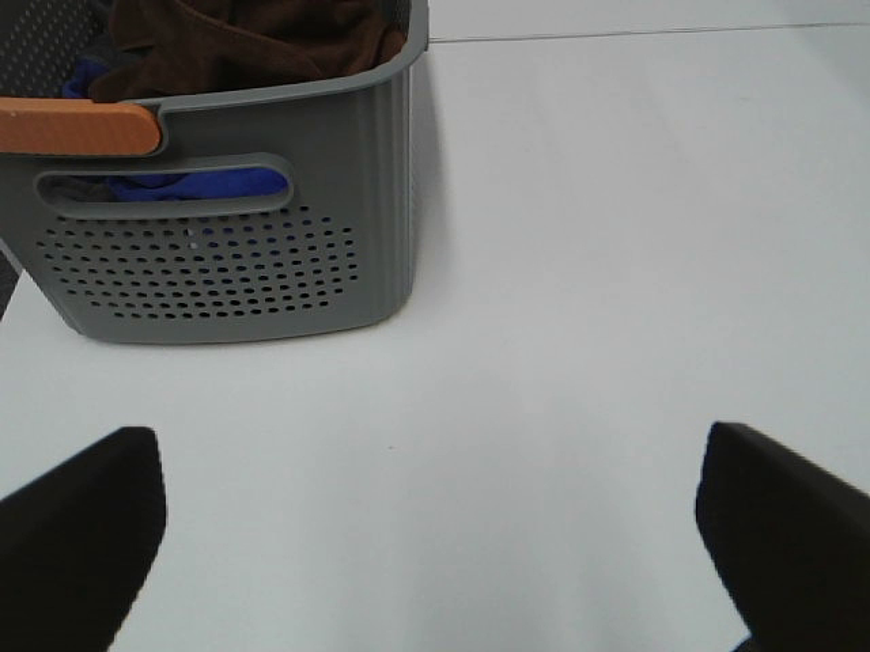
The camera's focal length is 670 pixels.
Input: Which one's closer to the fingers, the blue cloth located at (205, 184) or the towel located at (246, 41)?
Output: blue cloth
Input: Say whether the orange strip is less than 10 cm from the pincer tips.
Output: No
Input: from the fingertips, is the basket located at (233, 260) under 10 cm away
Output: No
